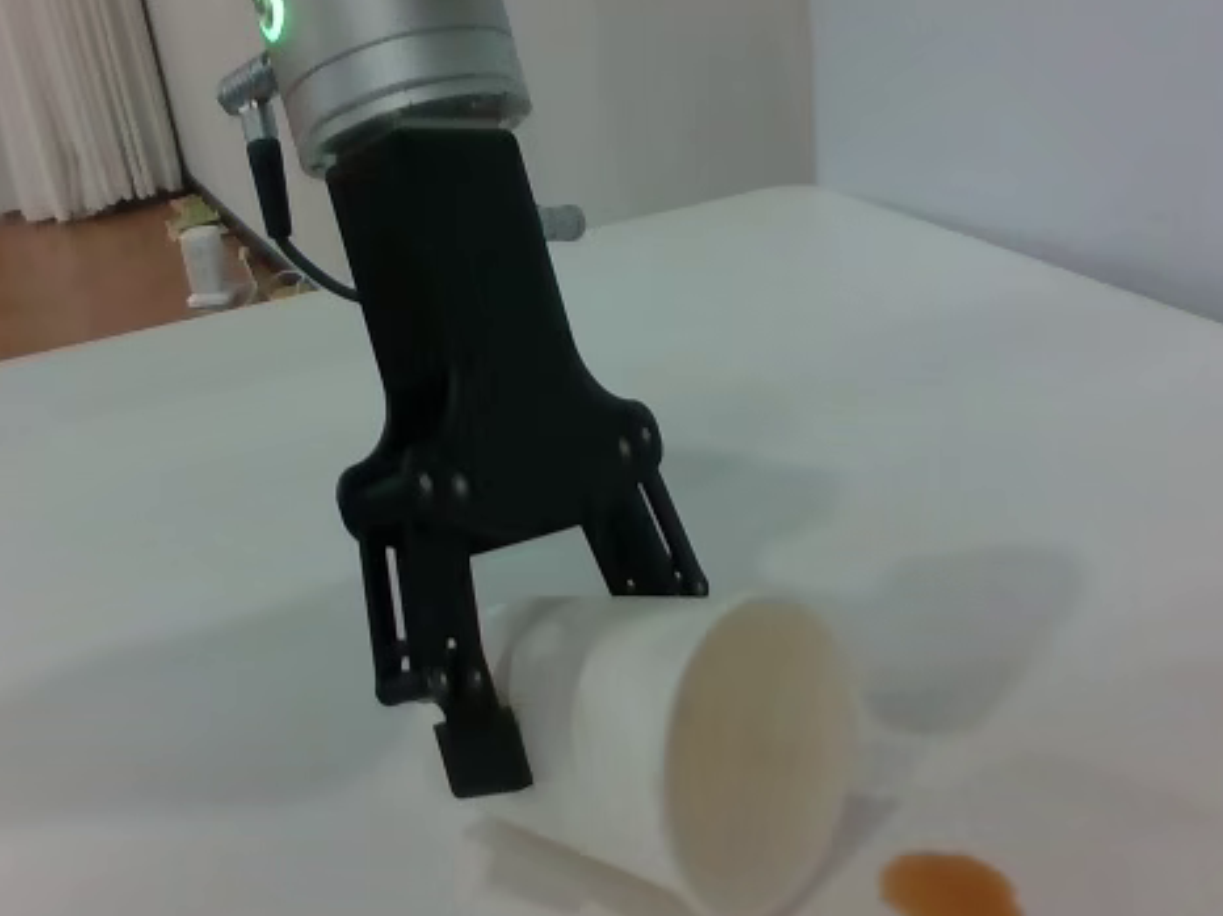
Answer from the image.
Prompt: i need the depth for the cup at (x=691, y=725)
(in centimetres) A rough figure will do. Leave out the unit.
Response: 31

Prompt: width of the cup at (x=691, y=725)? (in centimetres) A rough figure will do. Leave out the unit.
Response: 7

